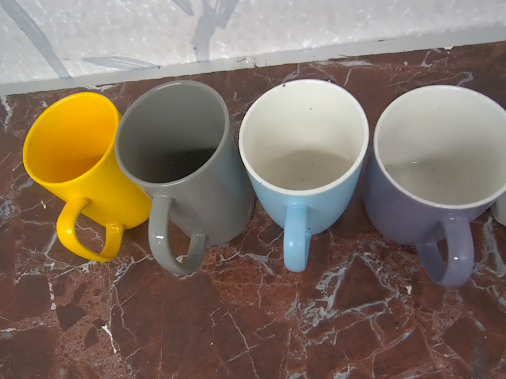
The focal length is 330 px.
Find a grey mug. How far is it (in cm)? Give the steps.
Location: (177, 154)
Edge pixels: (154, 87), (213, 244)
Span in pixels = sqrt((213 - 154)**2 + (244 - 87)**2) = 168 px
Real span ~ 12.7 cm
Distance from the camera = focal length * real span / span in pixels = 330 * 12.7 / 168 = 24.9 cm
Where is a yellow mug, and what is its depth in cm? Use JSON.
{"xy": [71, 163], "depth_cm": 29.4}
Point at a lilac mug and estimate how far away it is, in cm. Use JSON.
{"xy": [446, 149], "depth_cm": 25.7}
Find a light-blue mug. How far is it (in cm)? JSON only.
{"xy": [305, 123], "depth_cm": 25.0}
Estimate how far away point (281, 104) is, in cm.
23.3
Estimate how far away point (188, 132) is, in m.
0.259
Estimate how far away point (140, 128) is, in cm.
23.9
